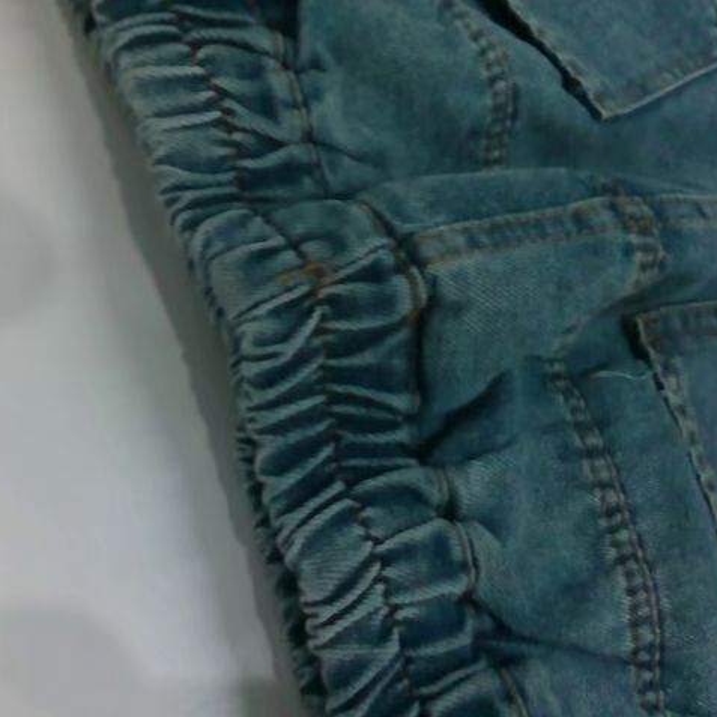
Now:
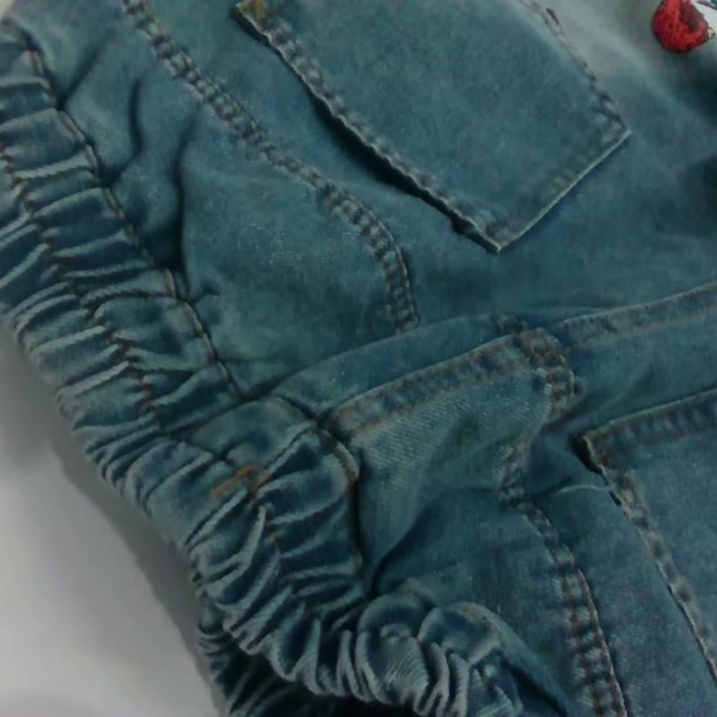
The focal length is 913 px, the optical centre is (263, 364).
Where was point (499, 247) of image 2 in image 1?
[604, 115]
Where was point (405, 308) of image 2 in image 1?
[497, 149]
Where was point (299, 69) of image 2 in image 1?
out of view
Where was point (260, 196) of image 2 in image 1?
out of view
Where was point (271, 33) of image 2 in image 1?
out of view
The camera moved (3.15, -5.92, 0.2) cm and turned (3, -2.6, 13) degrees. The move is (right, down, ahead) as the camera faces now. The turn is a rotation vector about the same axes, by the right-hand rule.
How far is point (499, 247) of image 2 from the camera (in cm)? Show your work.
Match in image 1: (604, 115)
Lens distortion: small
Without the rotation = (604, 115) rotated by (-3, 2.6, -13) degrees = (586, 87)
Parallax in y = 87 - 247 = -160 px
Pixels from centre = 87 - 364 = -277 px
Depth = (focal length × move down - pixels from centre × move ahead) / parallax = (913 × (-5.92) - (-277) × 0.2) / (-160) = (-5404.96 - (-55.4)) / (-160) = -5349.56 / (-160) = 33.4 cm
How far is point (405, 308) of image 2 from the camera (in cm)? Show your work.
Match in image 1: (497, 149)
Lens distortion: small
Without the rotation = (497, 149) rotated by (-3, 2.6, -13) degrees = (489, 145)
Parallax in y = 145 - 308 = -163 px
Pixels from centre = 145 - 364 = -219 px
Depth = (focal length × move down - pixels from centre × move ahead) / parallax = (913 × (-5.92) - (-219) × 0.2) / (-163) = (-5404.96 - (-43.8)) / (-163) = -5361.16 / (-163) = 32.9 cm
